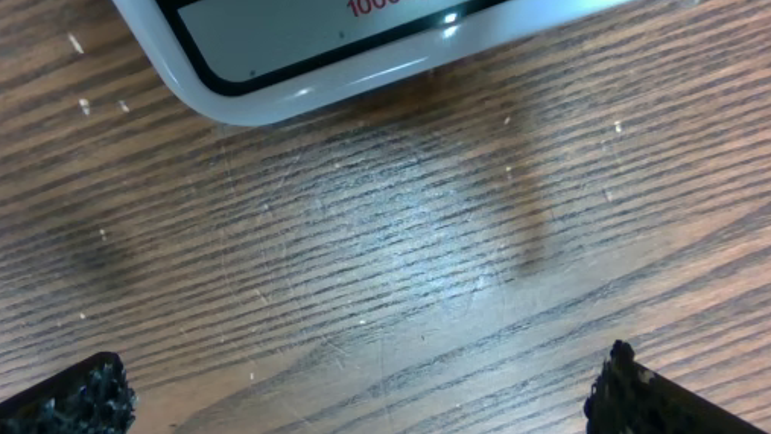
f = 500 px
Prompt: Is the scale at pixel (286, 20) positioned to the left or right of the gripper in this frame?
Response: left

